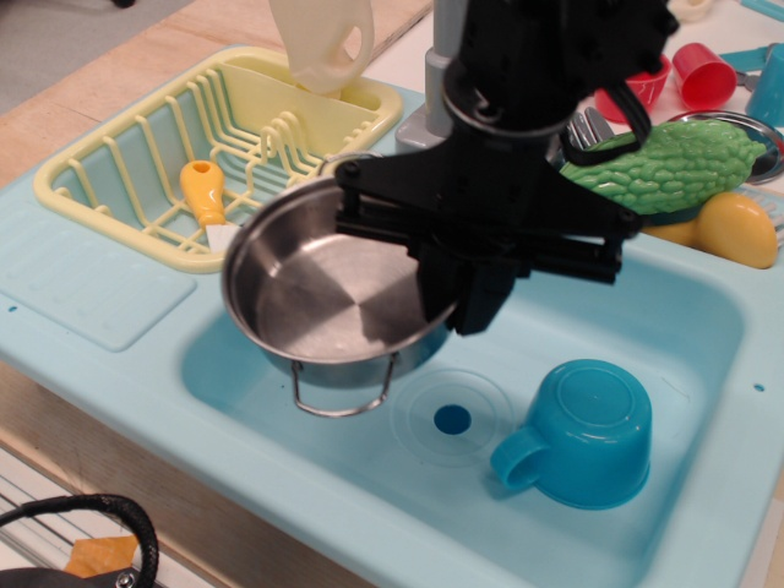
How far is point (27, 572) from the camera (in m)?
0.26
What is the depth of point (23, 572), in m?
0.26
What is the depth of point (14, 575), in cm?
26.4
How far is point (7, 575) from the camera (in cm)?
26.4
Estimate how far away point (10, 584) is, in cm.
26.1
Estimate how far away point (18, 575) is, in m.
0.26
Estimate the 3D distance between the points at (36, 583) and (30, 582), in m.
0.002
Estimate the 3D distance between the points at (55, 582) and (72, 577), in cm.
0.6
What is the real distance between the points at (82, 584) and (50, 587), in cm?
1.1
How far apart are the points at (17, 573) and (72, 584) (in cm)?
2.1
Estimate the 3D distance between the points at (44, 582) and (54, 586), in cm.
0.4
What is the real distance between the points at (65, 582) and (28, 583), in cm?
1.3
